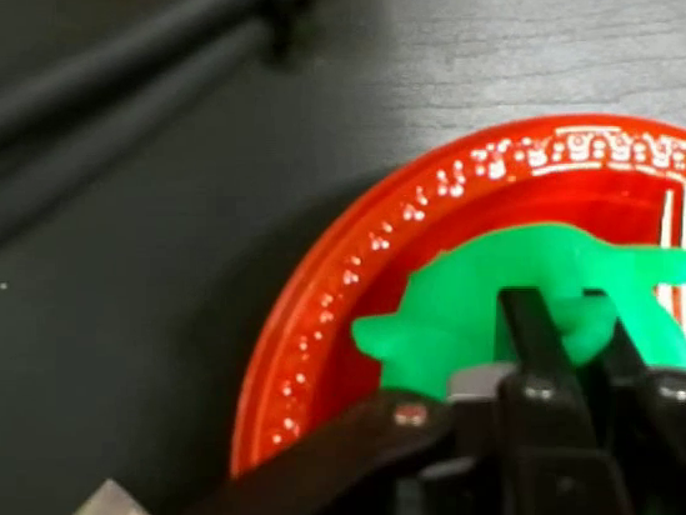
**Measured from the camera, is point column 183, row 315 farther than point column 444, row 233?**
yes

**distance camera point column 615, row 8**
around 0.276 m

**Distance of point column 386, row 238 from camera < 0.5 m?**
yes

